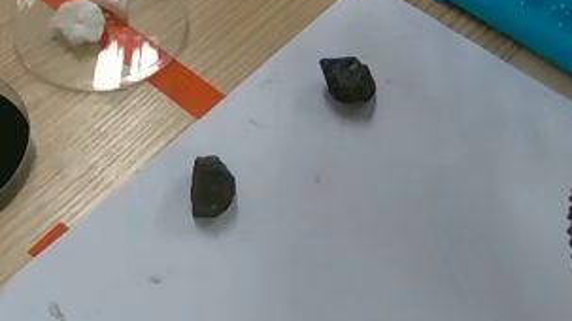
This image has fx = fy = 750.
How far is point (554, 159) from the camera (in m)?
0.341
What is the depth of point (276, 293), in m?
0.307
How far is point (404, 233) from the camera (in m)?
0.321
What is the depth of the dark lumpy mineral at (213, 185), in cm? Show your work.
Actual span ~ 2.7 cm
Edge pixels: (213, 155), (213, 218)
Apparent span = 218 - 155 = 63 px
Depth = focal length * actual span / apparent span = 750 * 2.7 / 63 = 32.1 cm
